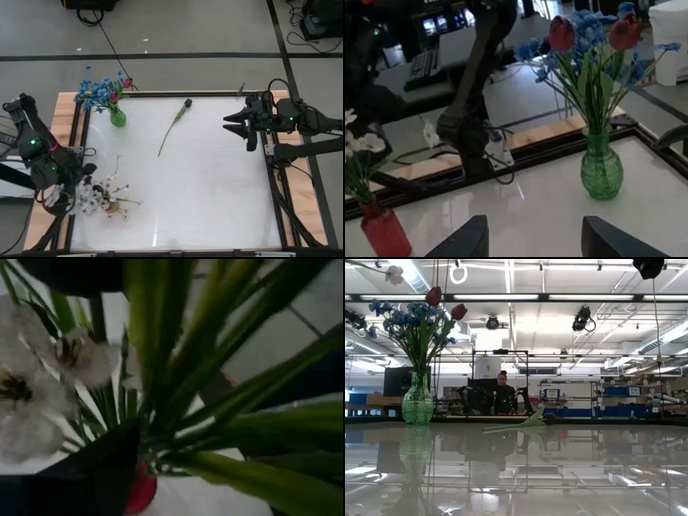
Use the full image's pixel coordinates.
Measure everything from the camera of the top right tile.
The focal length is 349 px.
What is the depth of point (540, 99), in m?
3.206
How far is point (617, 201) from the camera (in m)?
0.625
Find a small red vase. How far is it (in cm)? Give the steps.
Pixel: (386, 235)
Endpoints: (368, 239), (400, 224)
Size in the image = sqrt((400 - 368)**2 + (239 - 224)**2) = 35 px
True size ~ 5.8 cm
Distance from the camera = focal length * true size / size in the image = 349 * 5.8 / 35 = 57.8 cm
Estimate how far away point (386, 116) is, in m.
0.536
